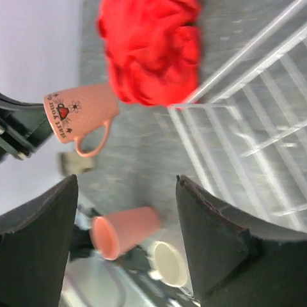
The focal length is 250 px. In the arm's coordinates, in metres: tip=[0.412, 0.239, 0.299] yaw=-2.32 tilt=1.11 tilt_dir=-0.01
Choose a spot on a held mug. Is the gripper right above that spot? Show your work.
Held mug: at (80, 119)
Going straight down, the gripper lands at: (305, 146)
Error right in the image ≈ -0.171 m
Error up in the image ≈ 0.032 m
Image right, in the arm's axes = (cos(yaw), sin(yaw)) = (cos(-2.32), sin(-2.32)) = (-0.681, -0.732)
Image up, in the arm's axes = (-sin(yaw), cos(yaw)) = (0.732, -0.681)
Move = error right * image right + error up * image up = -0.171 * (-0.681, -0.732) + 0.032 * (0.732, -0.681) = (0.140, 0.103) m
Goal = tip + move = (0.412, 0.239) + (0.140, 0.103) = (0.552, 0.342) m
Distance to move = sqrt(0.140^2 + 0.103^2) = 0.174 m
Lined up (within 0.02 m)? 0.174 >= 0.02, so no
